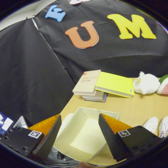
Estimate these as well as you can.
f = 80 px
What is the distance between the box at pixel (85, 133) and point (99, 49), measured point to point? It comes to 708 mm.
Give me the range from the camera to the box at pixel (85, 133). 323 mm from the camera.
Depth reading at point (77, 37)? Approximately 563 mm.
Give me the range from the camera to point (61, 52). 740 mm.
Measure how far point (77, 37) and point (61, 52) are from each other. roughly 273 mm
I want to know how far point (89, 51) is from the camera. It's 627 mm away.
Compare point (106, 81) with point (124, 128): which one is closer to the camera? point (124, 128)
